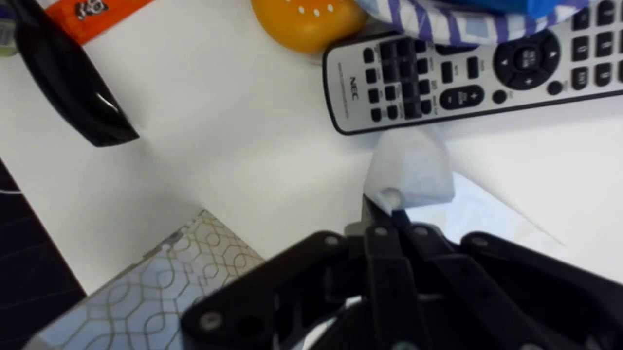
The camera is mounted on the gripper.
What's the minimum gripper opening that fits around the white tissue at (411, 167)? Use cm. 3.8 cm.
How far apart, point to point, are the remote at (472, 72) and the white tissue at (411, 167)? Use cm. 7.2 cm.
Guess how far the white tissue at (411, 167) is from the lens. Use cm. 15.5 cm.
